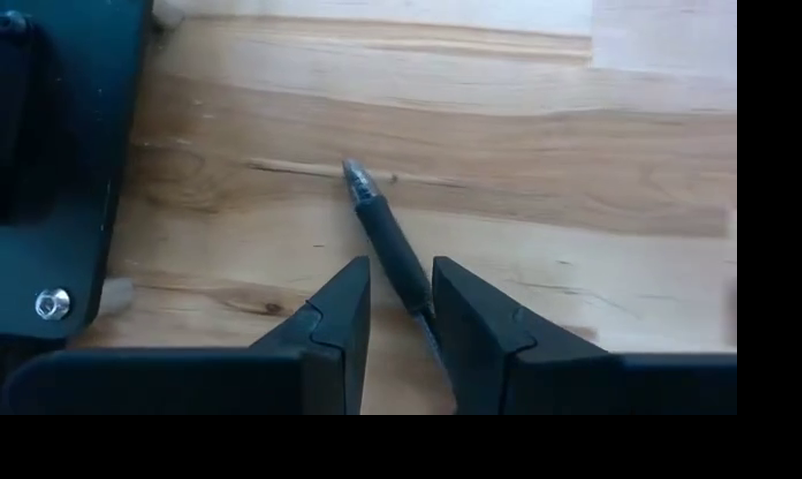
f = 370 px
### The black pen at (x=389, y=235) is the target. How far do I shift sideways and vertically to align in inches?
0.2 inches left; 0.3 inches up

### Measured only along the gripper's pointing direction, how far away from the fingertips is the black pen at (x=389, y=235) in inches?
about 0.4 inches

